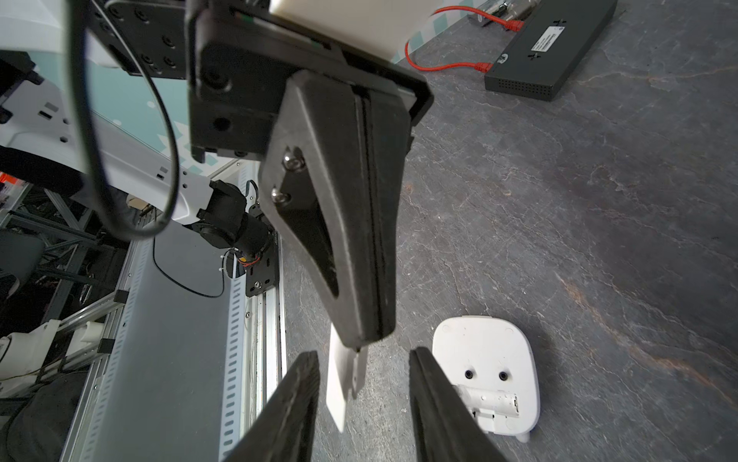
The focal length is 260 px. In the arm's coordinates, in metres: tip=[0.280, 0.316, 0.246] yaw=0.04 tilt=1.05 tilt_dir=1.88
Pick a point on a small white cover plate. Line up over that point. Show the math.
Small white cover plate: pixel (339, 380)
Spot straight below the gripper: (365, 371)
Offset right in the image ≈ -0.011 m
Offset up in the image ≈ -0.003 m
Image right, in the arm's axes = (cos(yaw), sin(yaw)) = (cos(0.04), sin(0.04)) = (0.999, 0.040)
Image up, in the arm's axes = (-sin(yaw), cos(yaw)) = (-0.040, 0.999)
Move = offset right * image right + offset up * image up = -0.011 * (0.999, 0.040) + (-0.003) * (-0.040, 0.999) = (-0.011, -0.003) m
New position = tip + move = (0.280, 0.316) + (-0.011, -0.003) = (0.269, 0.313) m
Length of the move = sqrt((-0.011)^2 + (-0.003)^2) = 0.011 m
Lined up before the move (within 0.02 m)? 0.011 < 0.02, so yes
